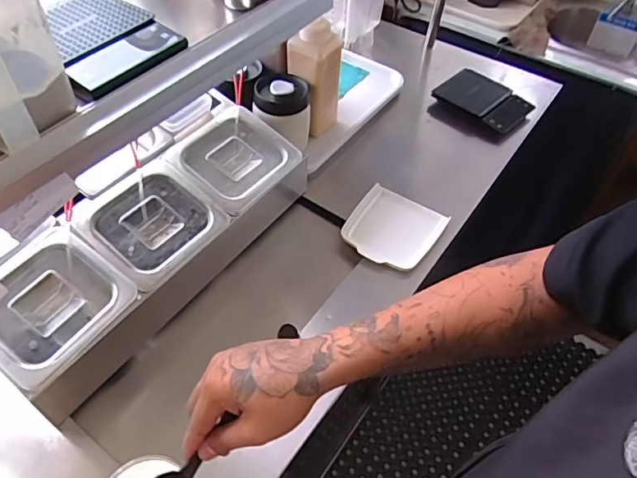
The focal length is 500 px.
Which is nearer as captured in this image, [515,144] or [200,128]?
[200,128]

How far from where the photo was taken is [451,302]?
0.421 metres

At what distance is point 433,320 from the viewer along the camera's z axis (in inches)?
16.20

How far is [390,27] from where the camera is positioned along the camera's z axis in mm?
1248

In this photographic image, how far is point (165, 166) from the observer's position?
0.761 metres

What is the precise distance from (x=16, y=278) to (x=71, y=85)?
0.306 metres

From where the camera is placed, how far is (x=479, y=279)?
431mm

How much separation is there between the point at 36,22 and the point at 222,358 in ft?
1.042

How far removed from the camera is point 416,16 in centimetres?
140.1

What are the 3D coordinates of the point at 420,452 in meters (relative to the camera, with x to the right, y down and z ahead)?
(0.126, 0.265, 0.626)

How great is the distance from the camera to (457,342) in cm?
41.5

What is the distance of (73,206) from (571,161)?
45.30 inches

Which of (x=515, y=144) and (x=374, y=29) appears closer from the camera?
(x=515, y=144)

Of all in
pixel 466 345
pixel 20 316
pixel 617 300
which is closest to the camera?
pixel 617 300

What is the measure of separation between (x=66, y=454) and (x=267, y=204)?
49.9cm

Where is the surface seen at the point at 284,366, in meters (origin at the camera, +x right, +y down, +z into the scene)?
(-0.026, 0.097, 0.380)

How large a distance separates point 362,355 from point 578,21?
1.372m

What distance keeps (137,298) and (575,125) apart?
107.1cm

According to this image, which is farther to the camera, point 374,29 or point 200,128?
point 374,29

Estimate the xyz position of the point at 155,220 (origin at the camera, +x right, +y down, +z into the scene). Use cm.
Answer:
(-24.2, -2.7, 73.1)

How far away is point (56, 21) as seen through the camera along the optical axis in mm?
528

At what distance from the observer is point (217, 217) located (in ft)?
2.418

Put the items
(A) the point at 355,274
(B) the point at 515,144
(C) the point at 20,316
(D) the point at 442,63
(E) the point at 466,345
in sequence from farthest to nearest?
(D) the point at 442,63 > (B) the point at 515,144 > (A) the point at 355,274 > (C) the point at 20,316 > (E) the point at 466,345
